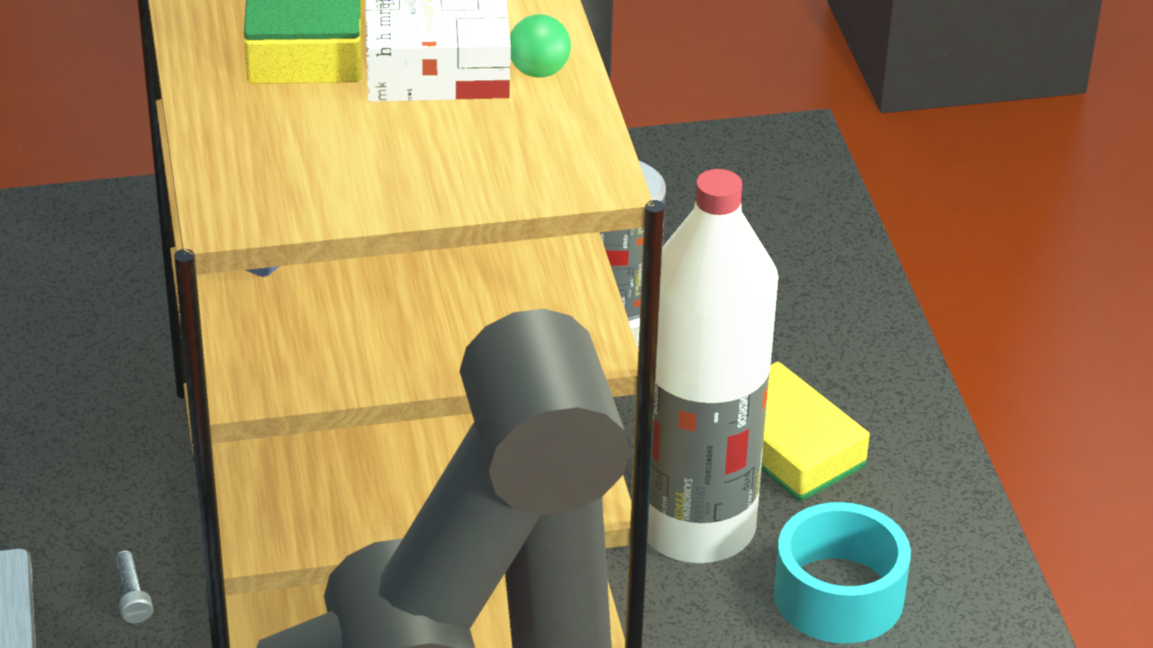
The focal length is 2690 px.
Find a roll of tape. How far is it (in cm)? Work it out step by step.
Position in the image: (835, 602)
Edge pixels: (777, 566), (907, 579)
Size in the image = sqrt((907 - 777)**2 + (579 - 566)**2) = 131 px
Real size ~ 9.1 cm
Depth = focal length * real size / size in the image = 2690 * 9.1 / 131 = 186.9 cm
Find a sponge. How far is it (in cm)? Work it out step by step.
Position in the image: (807, 437)
Edge pixels: (769, 477), (829, 401)
Size in the image = sqrt((829 - 769)**2 + (477 - 401)**2) = 97 px
Real size ~ 7.5 cm
Depth = focal length * real size / size in the image = 2690 * 7.5 / 97 = 208.0 cm
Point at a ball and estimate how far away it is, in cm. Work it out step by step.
Position in the image: (540, 46)
Edge pixels: (538, 14), (541, 76)
Size in the image = sqrt((541 - 538)**2 + (76 - 14)**2) = 62 px
Real size ~ 3.8 cm
Depth = focal length * real size / size in the image = 2690 * 3.8 / 62 = 164.9 cm
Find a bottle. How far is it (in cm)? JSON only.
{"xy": [711, 378], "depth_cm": 183.4}
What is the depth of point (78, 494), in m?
1.99
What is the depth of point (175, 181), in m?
1.60
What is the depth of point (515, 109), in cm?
166.6
